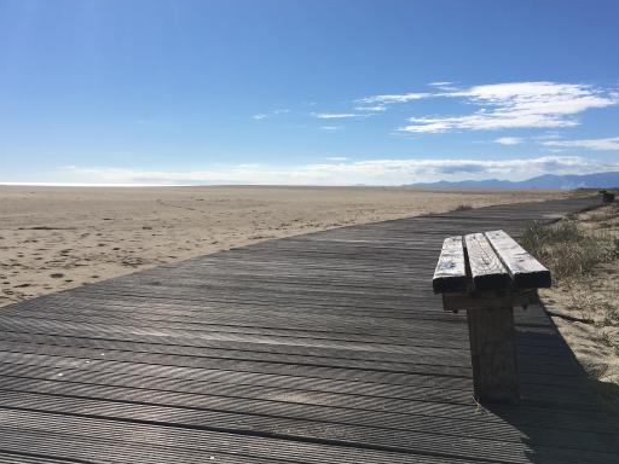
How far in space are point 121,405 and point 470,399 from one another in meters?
1.69

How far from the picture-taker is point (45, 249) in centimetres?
1082

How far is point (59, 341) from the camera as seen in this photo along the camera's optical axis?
12.3 ft

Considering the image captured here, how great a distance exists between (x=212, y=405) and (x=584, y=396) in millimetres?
1807

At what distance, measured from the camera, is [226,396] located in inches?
111

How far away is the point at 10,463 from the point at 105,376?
3.08 ft

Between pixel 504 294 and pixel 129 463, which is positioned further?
pixel 504 294

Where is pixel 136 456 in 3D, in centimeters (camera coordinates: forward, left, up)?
(223, 68, -88)

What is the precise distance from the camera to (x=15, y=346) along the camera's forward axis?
361 cm

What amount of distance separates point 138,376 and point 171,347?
0.53m

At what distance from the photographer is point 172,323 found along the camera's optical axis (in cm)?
419

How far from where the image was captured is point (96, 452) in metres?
2.25

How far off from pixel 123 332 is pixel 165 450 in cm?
182

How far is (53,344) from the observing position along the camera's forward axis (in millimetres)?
3661

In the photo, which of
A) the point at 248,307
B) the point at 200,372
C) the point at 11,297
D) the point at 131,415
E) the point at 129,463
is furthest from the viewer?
the point at 11,297

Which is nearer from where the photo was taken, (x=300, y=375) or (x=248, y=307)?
(x=300, y=375)

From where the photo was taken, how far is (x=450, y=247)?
4011 mm

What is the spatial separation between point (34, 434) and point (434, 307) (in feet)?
10.7

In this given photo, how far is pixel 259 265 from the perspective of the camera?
680 cm

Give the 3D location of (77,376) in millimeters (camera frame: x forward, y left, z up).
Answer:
(3093, 1265, -790)

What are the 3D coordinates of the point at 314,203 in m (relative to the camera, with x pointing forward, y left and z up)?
(36.16, -0.33, 1.77)

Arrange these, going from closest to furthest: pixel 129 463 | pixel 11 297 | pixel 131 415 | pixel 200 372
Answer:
pixel 129 463 → pixel 131 415 → pixel 200 372 → pixel 11 297

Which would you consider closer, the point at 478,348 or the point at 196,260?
the point at 478,348
